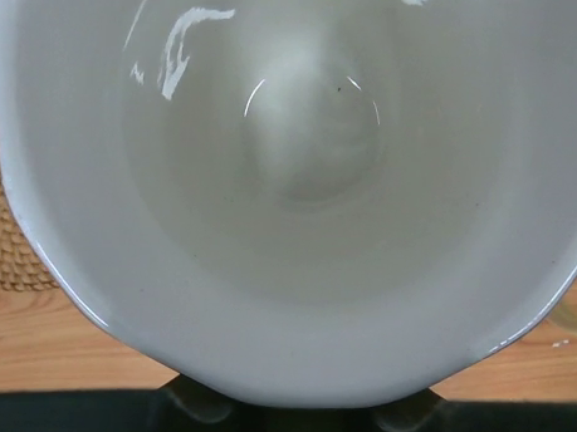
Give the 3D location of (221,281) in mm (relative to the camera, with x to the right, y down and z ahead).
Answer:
(-12, 12, 86)

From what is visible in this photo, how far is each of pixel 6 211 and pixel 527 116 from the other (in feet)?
0.781

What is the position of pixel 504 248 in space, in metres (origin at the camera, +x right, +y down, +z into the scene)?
(0.036, 0.005, 0.081)

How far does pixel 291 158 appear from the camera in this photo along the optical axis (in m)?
0.113

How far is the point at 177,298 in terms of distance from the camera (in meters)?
0.081

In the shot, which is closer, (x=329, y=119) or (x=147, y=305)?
(x=147, y=305)

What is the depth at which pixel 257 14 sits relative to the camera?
0.107m

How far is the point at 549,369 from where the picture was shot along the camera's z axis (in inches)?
9.83

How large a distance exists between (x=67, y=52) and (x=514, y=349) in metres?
0.247

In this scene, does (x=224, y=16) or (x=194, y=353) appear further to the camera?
(x=224, y=16)

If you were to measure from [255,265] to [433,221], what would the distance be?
0.112 feet

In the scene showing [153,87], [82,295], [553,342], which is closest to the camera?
[82,295]

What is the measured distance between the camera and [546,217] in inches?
3.11

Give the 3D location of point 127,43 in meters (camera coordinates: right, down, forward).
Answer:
(-0.030, -0.032, 0.094)

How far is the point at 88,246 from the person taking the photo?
80 mm

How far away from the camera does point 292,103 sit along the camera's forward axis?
11.4cm

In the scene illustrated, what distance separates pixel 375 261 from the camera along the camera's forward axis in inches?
3.52

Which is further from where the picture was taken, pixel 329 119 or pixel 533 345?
pixel 533 345

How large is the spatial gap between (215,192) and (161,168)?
0.47 inches

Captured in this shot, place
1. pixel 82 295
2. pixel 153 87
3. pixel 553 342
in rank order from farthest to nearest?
1. pixel 553 342
2. pixel 153 87
3. pixel 82 295

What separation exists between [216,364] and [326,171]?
2.14 inches

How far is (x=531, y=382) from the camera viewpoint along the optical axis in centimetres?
25.0

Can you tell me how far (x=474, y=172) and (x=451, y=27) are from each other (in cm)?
2.9
